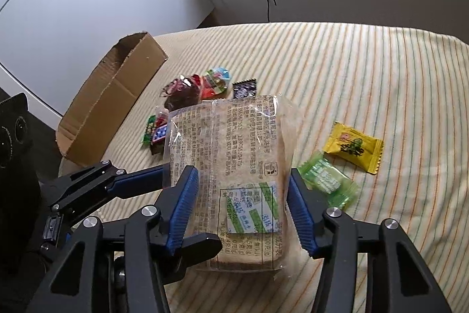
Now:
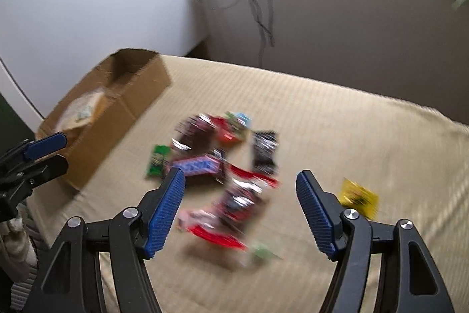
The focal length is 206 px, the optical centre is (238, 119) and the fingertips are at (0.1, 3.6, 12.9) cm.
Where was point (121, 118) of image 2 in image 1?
[122, 99]
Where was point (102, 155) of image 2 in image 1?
[110, 135]
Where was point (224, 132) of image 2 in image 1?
[203, 89]
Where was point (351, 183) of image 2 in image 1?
[344, 128]
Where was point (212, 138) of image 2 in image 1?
[192, 97]
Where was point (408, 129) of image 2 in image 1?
[418, 57]
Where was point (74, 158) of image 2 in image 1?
[82, 141]
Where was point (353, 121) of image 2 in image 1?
[347, 55]
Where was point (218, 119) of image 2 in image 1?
[198, 78]
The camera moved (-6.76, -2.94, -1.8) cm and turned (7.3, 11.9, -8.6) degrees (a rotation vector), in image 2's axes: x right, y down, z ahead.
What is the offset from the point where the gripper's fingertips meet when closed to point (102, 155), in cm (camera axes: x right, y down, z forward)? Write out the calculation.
Match in image 1: (110, 135)
Lens distortion: large, but it has little effect on this depth
Without the rotation = (110, 135) rotated by (-7.3, -11.9, 8.6) degrees = (35, 140)
Parallax in x = 35 - 102 = -67 px
Pixels from centre = 35 - 238 = -203 px
Depth = (focal length × move right - pixels from centre × move ahead) / parallax = (206 × (-6.76) - (-203) × (-1.8)) / (-67) = (-1392.56 - 365.4) / (-67) = -1757.96 / (-67) = 26.2 cm
Right of the camera ≈ -20.7 cm
Down from the camera ≈ 5.6 cm
Offset = (right, down, depth) - fingertips = (-20.7, 5.6, 26.2) - (0.1, 3.6, 12.9) = (-20.8, 2.0, 13.3) cm
If I closed now, would that point be between the fingertips? no
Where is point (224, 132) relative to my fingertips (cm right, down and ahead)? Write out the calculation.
Match in image 1: (203, 89)
Lens distortion: small
Without the rotation = (203, 89) rotated by (-7.3, -11.9, 8.6) degrees = (161, 106)
Parallax in x = 161 - 224 = -63 px
Pixels from centre = 161 - 238 = -77 px
Depth = (focal length × move right - pixels from centre × move ahead) / parallax = (206 × (-6.76) - (-77) × (-1.8)) / (-63) = (-1392.56 - 138.6) / (-63) = -1531.16 / (-63) = 24.3 cm
Right of the camera = (x - centre x) × depth / focal length = (224 - 238) × 24.3 / 206 = -1.7 cm
Down from the camera = (y - centre y) × depth / focal length = (132 - 119) × 24.3 / 206 = 1.5 cm
Offset = (right, down, depth) - fingertips = (-1.7, 1.5, 24.3) - (0.1, 3.6, 12.9) = (-1.8, -2.1, 11.4) cm
If I closed now, would that point be between the fingertips? no
